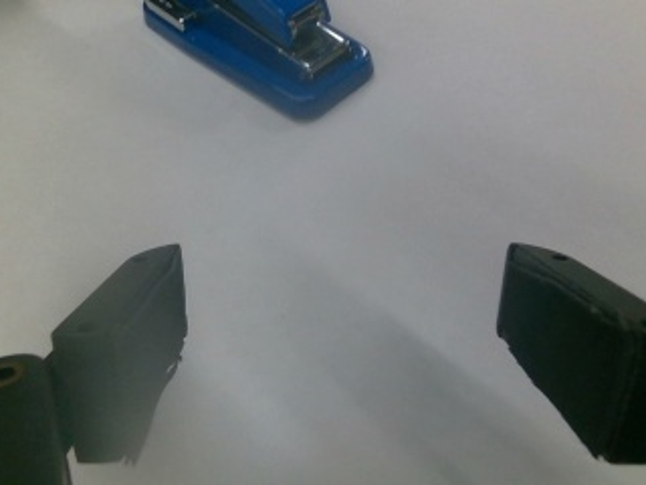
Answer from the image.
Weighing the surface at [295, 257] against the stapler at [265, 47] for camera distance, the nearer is the surface at [295, 257].
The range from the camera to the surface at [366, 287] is 15 cm.
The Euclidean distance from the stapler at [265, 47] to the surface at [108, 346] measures 17 cm.
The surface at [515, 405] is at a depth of 13 cm.
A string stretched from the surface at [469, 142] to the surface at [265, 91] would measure 9 cm.
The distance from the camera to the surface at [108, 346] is 6 cm.
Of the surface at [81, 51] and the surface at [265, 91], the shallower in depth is the surface at [265, 91].
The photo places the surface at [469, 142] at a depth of 18 cm.
